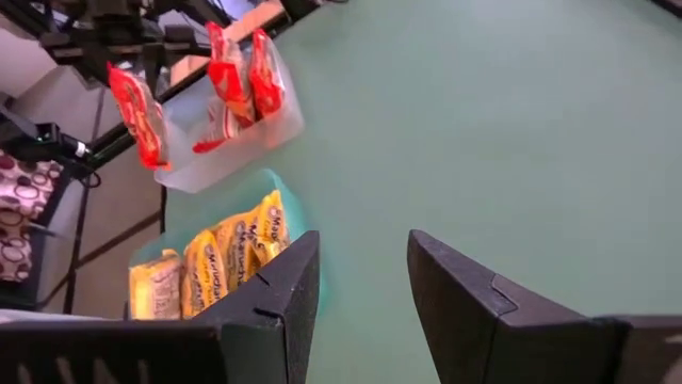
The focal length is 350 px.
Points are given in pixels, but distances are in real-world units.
<question>How long would a straight line from the spot at pixel <529, 73> to the spot at pixel <241, 226> be? Tell me briefly.</question>
<answer>About 0.41 m.</answer>
<question>I'm wondering how far the spot at pixel <28, 214> is from the spot at pixel <285, 81>. Tell me briefly.</question>
<answer>Around 2.97 m.</answer>
<question>distance the spot at pixel <26, 188> and the spot at pixel <64, 47>
Tell me briefly.</question>
<answer>Roughly 2.91 m.</answer>
<question>The spot at pixel <529, 73>: less than 0.2 m from camera?</question>
<answer>No</answer>
<question>Please report the distance between the lens and the spot at pixel <240, 110>. Tell me briefly.</question>
<answer>0.53 m or so.</answer>
